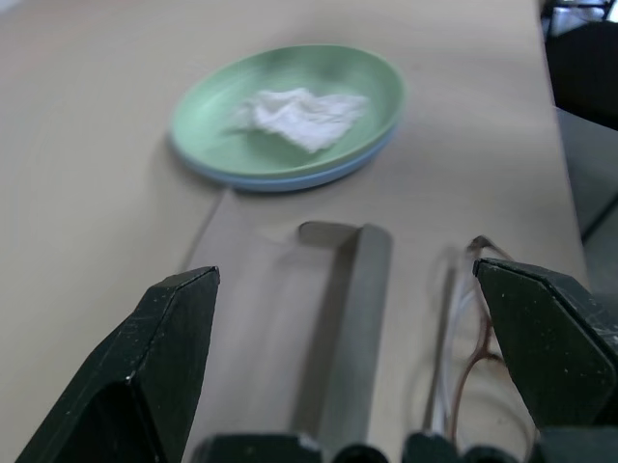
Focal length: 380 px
1. Which is nearest the camera out of the spot at pixel (x=587, y=358) and the spot at pixel (x=342, y=177)?
spot at pixel (x=587, y=358)
2. How far away from the viewer does the light blue plate at pixel (x=280, y=180) sit (centimetres)?
25
3. How far from the camera would you say the spot at pixel (x=274, y=119) is (centimetres)?
30
4. How far from the camera would you say the spot at pixel (x=437, y=192) is (centimetres)?
25
5. How much depth separates the spot at pixel (x=299, y=379) from the spot at pixel (x=256, y=293) (centimetres)?
3
6. For the log: distance between the light blue plate at pixel (x=280, y=180) and the spot at pixel (x=342, y=177) (centimetres)?
5
7. Find the depth of the spot at pixel (x=447, y=281). Measure in centimetres.
21
8. Distance of the spot at pixel (x=299, y=379) relative to the spot at pixel (x=256, y=293) (centimetres)?
5
